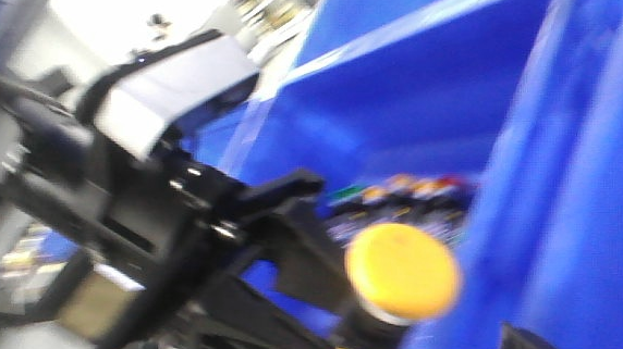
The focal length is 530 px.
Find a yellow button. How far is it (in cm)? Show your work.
Pixel: (404, 272)
Endpoints: (353, 241), (454, 302)
Size in pixels = sqrt((454 - 353)^2 + (302 - 241)^2) = 118 px
Physical size ≈ 3.9 cm
Distance = focal length * physical size / size in pixels = 530 * 3.9 / 118 = 17.5 cm
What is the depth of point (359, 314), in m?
0.200
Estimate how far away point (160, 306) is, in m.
0.214
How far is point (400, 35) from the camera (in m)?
0.470
